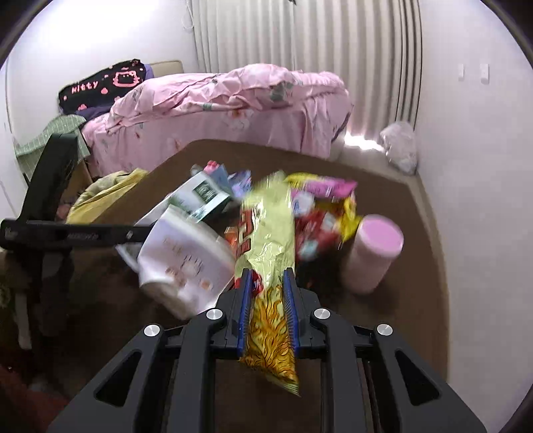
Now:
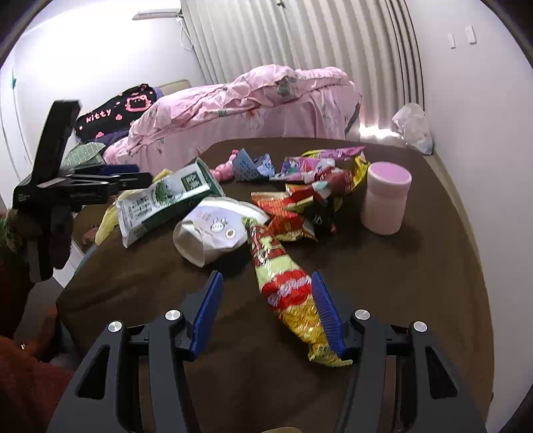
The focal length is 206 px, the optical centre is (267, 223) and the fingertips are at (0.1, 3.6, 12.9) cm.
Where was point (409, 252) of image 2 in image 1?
[383, 314]
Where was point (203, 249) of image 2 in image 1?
[178, 301]
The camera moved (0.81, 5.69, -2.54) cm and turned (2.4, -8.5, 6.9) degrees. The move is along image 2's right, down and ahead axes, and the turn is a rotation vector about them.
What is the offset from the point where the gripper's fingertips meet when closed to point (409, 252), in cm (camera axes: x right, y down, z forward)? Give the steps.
In image 1: (383, 314)
Lens distortion: too large to triangulate
Depth ~ 17.6 cm
Right of the camera ~ 14.8 cm
Down from the camera ~ 3.0 cm
From the fingertips = (right, down, depth) - fingertips = (14.8, 3.0, 17.6) - (0.1, 3.6, 12.9) = (14.7, -0.6, 4.7) cm
Is that point where the fingertips would close? no
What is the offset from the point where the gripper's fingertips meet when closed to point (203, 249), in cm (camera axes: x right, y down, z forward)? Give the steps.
In image 1: (178, 301)
Lens distortion: too large to triangulate
Depth ~ 18.8 cm
Right of the camera ~ -6.1 cm
Down from the camera ~ 2.5 cm
From the fingertips = (right, down, depth) - fingertips = (-6.1, 2.5, 18.8) - (0.1, 3.6, 12.9) = (-6.2, -1.1, 5.9) cm
Is that point where the fingertips would close? no
